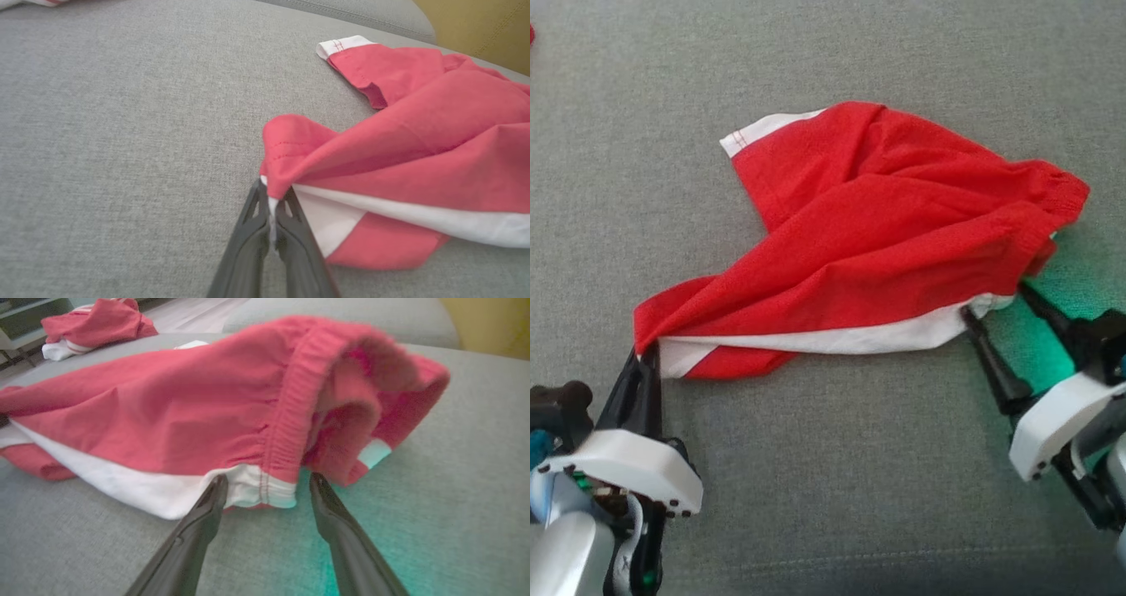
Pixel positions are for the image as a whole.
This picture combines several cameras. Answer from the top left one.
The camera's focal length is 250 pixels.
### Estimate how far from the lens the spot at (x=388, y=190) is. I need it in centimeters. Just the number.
11.6

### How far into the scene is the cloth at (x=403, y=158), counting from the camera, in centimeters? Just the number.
12.6

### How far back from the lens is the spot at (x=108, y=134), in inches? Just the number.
5.3

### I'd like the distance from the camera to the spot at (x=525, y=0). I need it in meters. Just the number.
0.453

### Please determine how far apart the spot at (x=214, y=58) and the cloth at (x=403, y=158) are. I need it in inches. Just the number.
5.9

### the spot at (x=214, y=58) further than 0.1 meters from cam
Yes

